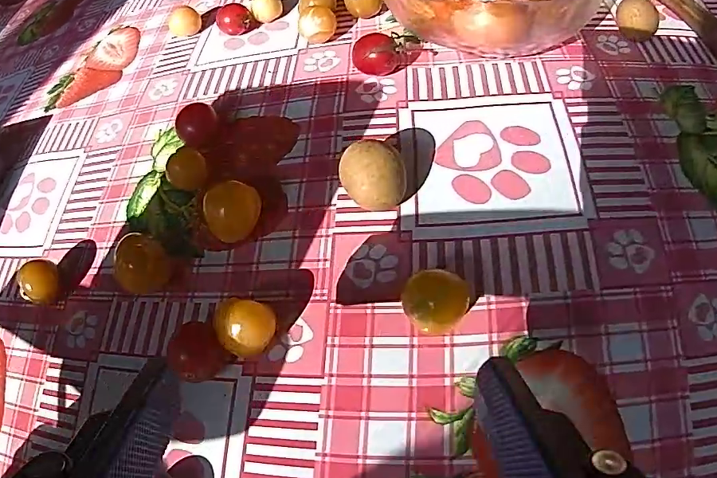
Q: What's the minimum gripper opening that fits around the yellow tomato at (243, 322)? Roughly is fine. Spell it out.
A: Two centimetres
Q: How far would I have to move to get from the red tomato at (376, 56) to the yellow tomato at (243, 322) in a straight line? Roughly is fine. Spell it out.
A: Fourteen centimetres
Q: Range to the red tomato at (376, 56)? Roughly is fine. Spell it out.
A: Twenty-two centimetres
